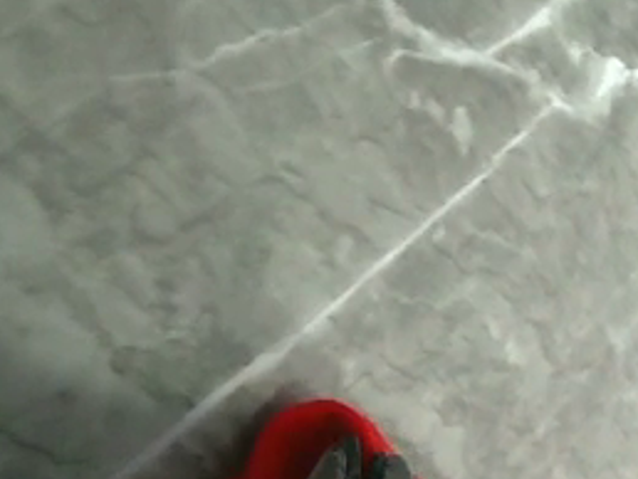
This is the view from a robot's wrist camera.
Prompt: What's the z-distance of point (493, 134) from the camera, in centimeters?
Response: 18.0

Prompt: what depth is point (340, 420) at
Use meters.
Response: 0.153

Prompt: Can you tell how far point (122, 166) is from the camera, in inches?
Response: 4.7

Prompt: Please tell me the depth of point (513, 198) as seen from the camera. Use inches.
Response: 7.6

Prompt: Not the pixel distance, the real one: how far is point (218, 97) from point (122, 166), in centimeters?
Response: 1.7

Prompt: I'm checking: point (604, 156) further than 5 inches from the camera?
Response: Yes.

